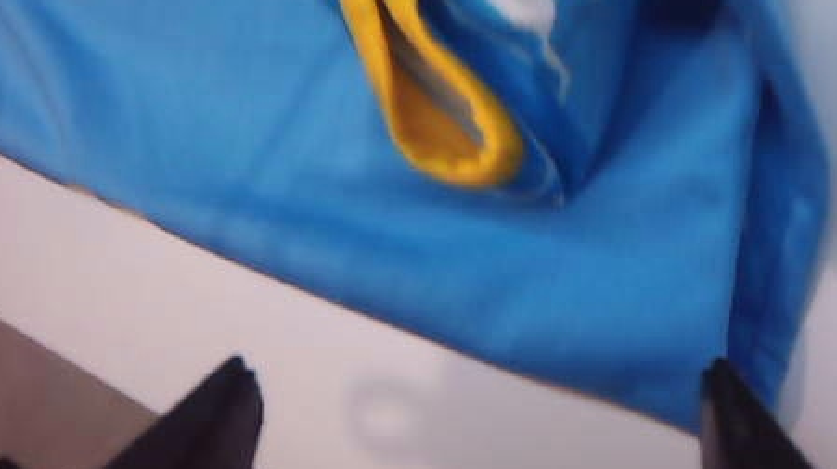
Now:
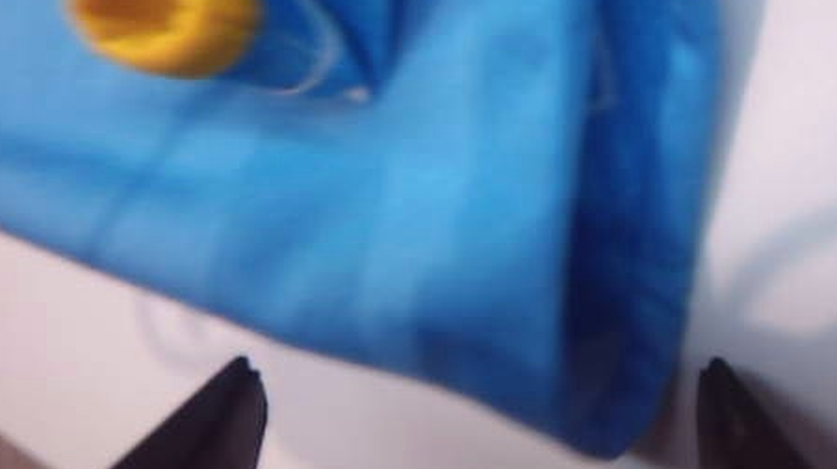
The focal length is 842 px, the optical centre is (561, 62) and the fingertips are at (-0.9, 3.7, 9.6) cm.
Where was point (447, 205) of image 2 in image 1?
[632, 283]
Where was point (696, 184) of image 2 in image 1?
[803, 288]
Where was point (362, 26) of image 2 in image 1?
[572, 160]
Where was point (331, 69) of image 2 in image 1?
[550, 186]
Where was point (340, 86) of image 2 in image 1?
[552, 196]
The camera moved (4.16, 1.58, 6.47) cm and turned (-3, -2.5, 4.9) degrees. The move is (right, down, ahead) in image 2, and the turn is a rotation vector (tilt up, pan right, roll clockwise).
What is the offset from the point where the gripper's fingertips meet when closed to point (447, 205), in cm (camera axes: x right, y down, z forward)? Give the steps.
Match in image 1: (632, 283)
Lens distortion: small
With the camera's turn undone = (632, 283) rotated by (3, 2.5, -4.9) degrees = (685, 229)
Parallax in x = 685 - 447 = 238 px
Pixels from centre = 685 - 561 = 124 px
Depth = (focal length · move right - pixels from centre · move ahead) / parallax = (842 · 4.16 - 124 · 6.47) / 238 = (3502.72 - 802.28) / 238 = 2700.44 / 238 = 11.3 cm
Right of the camera = (x - centre x) · depth / focal length = (447 - 561) · 11.3 / 842 = -1.5 cm
Down from the camera = (y - centre y) · depth / focal length = (205 - 62) · 11.3 / 842 = 1.9 cm
Offset = (right, down, depth) - fingertips = (-1.5, 1.9, 11.3) - (-0.9, 3.7, 9.6) = (-0.6, -1.8, 1.7) cm
Would the fingertips close on that exact spot? no
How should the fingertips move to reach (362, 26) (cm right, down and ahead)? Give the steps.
Match in image 1: (572, 160)
Lens distortion: small
With the camera's turn undone = (572, 160) rotated by (3, 2.5, -4.9) degrees = (615, 113)
Parallax in x = 615 - 362 = 253 px
Pixels from centre = 615 - 561 = 54 px
Depth = (focal length · move right - pixels from centre · move ahead) / parallax = (842 · 4.16 - 54 · 6.47) / 253 = (3502.72 - 349.38) / 253 = 3153.34 / 253 = 12.5 cm
Right of the camera = (x - centre x) · depth / focal length = (362 - 561) · 12.5 / 842 = -3.0 cm
Down from the camera = (y - centre y) · depth / focal length = (26 - 62) · 12.5 / 842 = -0.5 cm
Offset = (right, down, depth) - fingertips = (-3.0, -0.5, 12.5) - (-0.9, 3.7, 9.6) = (-2.1, -4.2, 2.9) cm
Would the fingertips close on that exact spot? no
